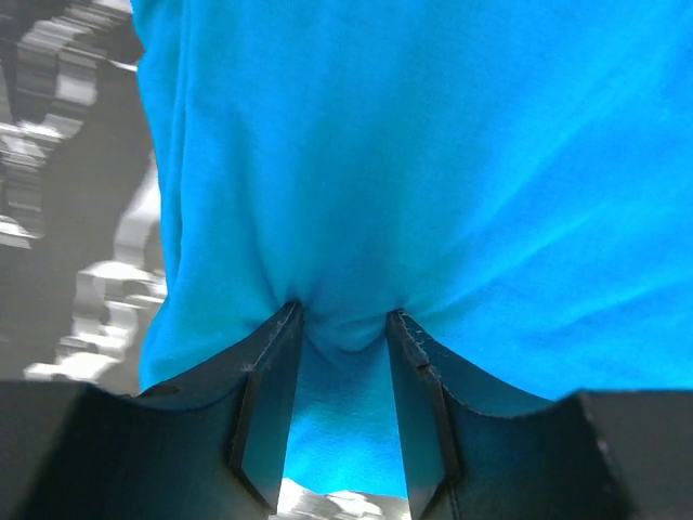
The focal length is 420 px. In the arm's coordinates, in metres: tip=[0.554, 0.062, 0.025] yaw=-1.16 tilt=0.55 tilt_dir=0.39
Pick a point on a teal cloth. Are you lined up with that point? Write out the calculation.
Teal cloth: pixel (472, 167)
Spot straight below the gripper: (342, 318)
Gap right in the image ≈ 0.037 m
Gap up in the image ≈ 0.053 m
Image right, in the arm's axes = (cos(yaw), sin(yaw)) = (cos(-1.16), sin(-1.16)) = (0.399, -0.917)
Image up, in the arm's axes = (-sin(yaw), cos(yaw)) = (0.917, 0.399)
Move = gap right × image right + gap up × image up = 0.037 × (0.399, -0.917) + 0.053 × (0.917, 0.399) = (0.063, -0.013) m
New position = tip + move = (0.554, 0.062) + (0.063, -0.013) = (0.617, 0.049) m
Length of the move = √(0.063² + (-0.013)²) = 0.064 m
Lined up (within 0.02 m)? 0.064 ≥ 0.02, so no
